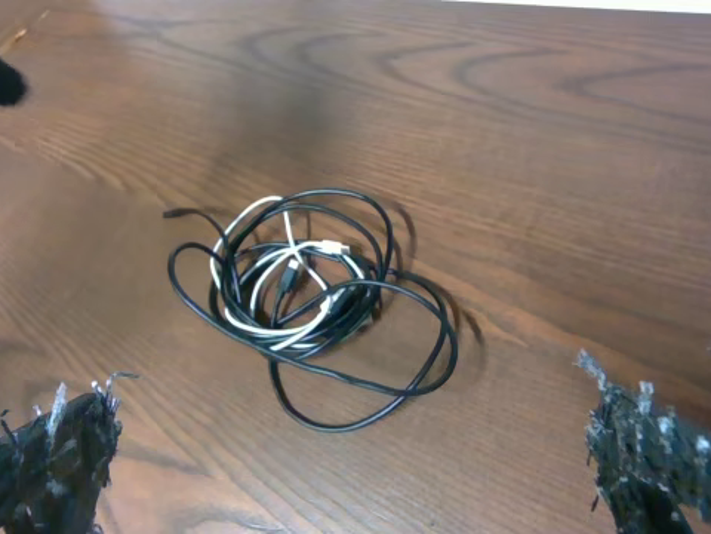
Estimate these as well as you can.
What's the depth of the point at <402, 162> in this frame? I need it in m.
0.442 m

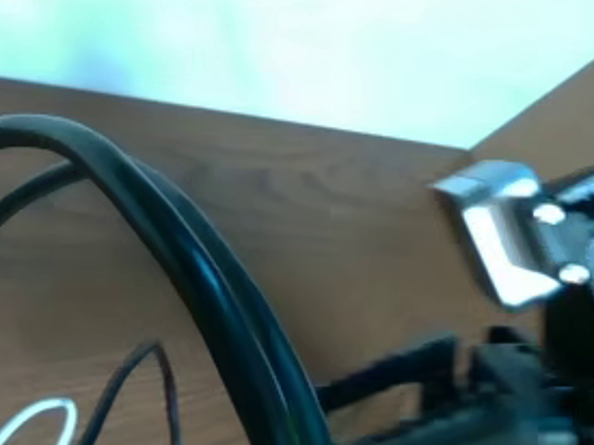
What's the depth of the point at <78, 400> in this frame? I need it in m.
0.449 m

